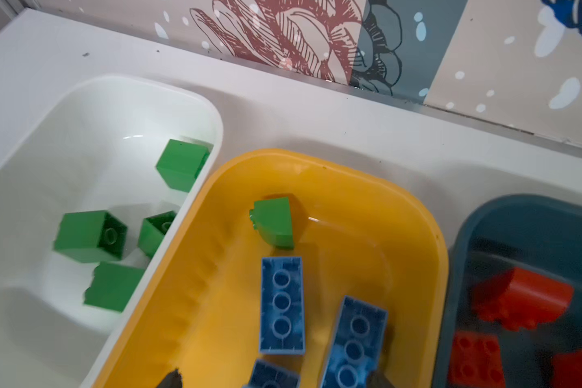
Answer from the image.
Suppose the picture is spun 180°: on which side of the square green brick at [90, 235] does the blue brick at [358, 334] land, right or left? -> left
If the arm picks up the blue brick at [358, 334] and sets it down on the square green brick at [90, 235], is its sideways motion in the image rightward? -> no
